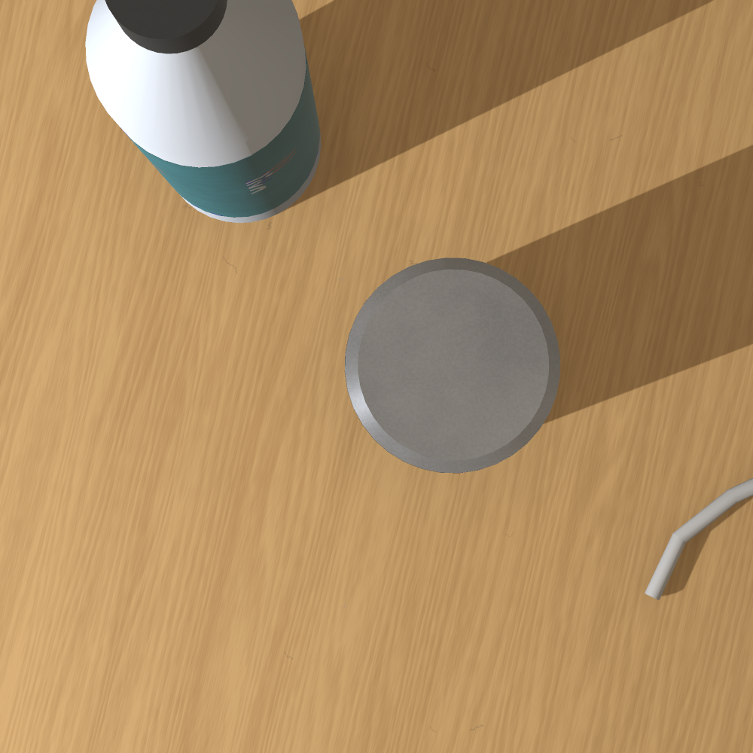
how far is the can at (452, 365) from the surface at (502, 285) in real life -> about 2.9 cm
how far is the surface at (114, 133) from the surface at (653, 114) in real life -> about 21.6 cm
how far is the surface at (122, 116) from the surface at (522, 701) in real life -> about 27.7 cm
